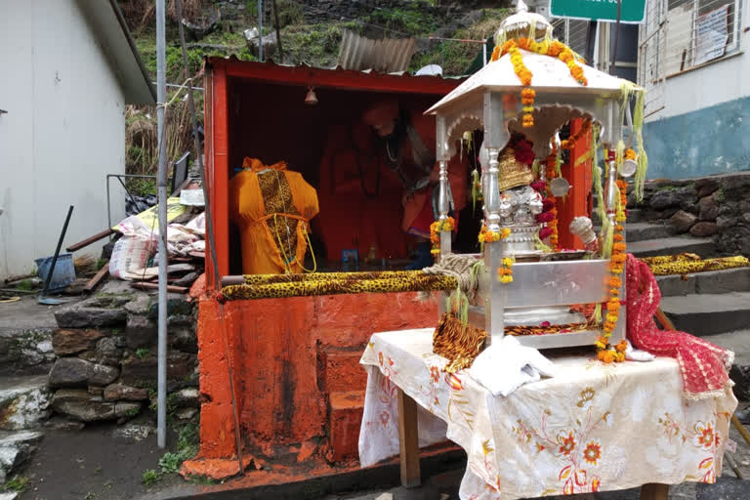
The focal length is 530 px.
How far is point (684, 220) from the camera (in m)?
6.15
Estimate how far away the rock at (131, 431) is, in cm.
402.0
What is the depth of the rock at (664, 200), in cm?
644.1
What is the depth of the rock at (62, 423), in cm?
404.3
